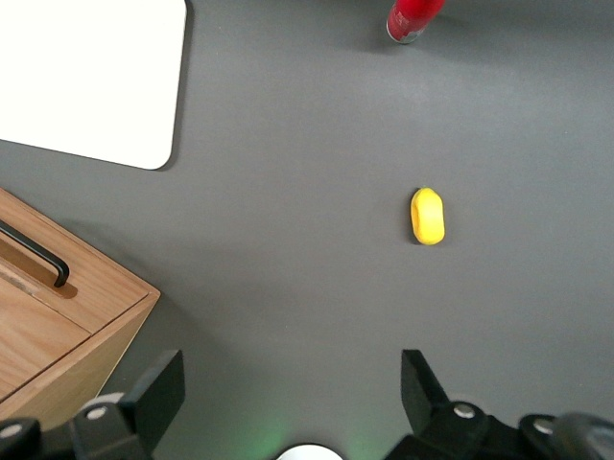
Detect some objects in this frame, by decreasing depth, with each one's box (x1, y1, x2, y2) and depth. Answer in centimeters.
1. white board: [0, 0, 186, 170]; 54.9 cm
2. yellow object: [411, 188, 445, 245]; 52.9 cm
3. wooden drawer box: [0, 189, 159, 428]; 41.6 cm

